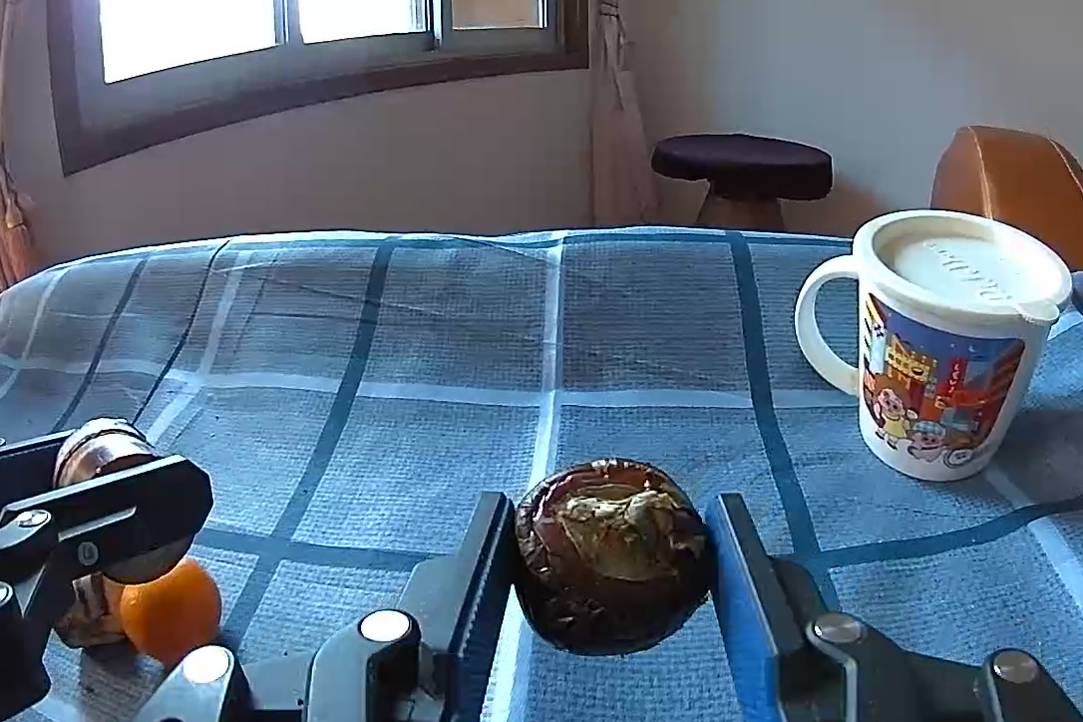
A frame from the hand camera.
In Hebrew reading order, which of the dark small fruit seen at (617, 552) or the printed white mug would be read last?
the dark small fruit
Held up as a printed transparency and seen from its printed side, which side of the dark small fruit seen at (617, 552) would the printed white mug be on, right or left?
right
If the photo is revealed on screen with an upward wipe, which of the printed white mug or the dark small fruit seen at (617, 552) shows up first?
the dark small fruit
